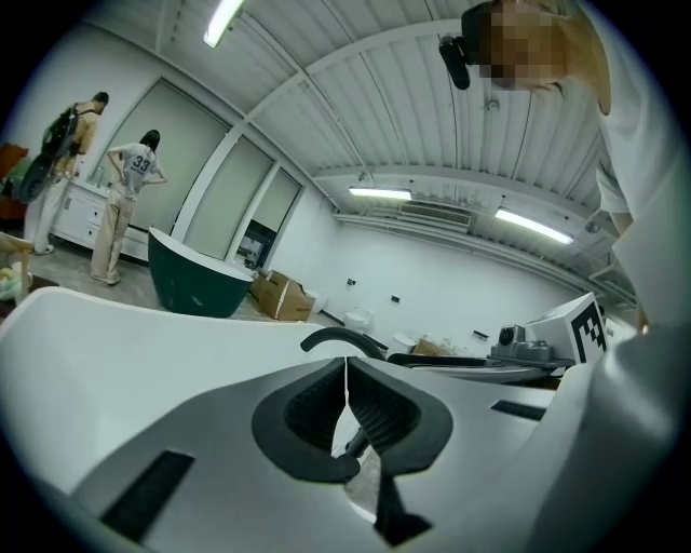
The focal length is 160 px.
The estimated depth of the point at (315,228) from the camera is 3992 mm.
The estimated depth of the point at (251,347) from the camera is 734 mm.
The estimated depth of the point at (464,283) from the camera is 2738 mm.
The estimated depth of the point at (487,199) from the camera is 1835 mm.
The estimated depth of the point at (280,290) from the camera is 2384 mm.
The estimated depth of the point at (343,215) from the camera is 4002 mm.
